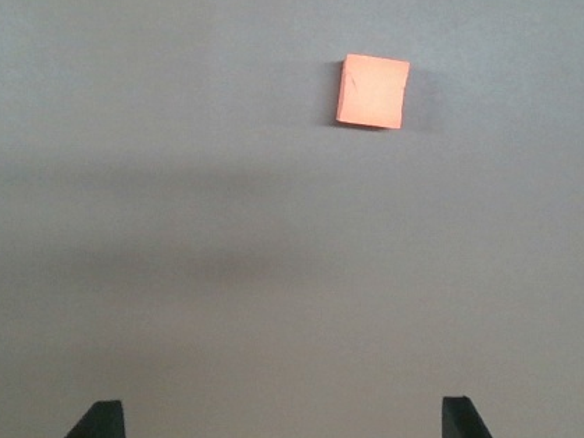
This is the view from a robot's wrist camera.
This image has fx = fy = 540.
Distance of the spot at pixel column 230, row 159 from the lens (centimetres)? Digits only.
57.9
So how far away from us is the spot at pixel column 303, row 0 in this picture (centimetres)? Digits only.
54.3
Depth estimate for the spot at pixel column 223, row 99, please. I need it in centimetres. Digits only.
56.7
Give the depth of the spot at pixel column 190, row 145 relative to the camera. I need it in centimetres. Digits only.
57.8
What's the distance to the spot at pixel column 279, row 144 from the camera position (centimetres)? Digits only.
57.4
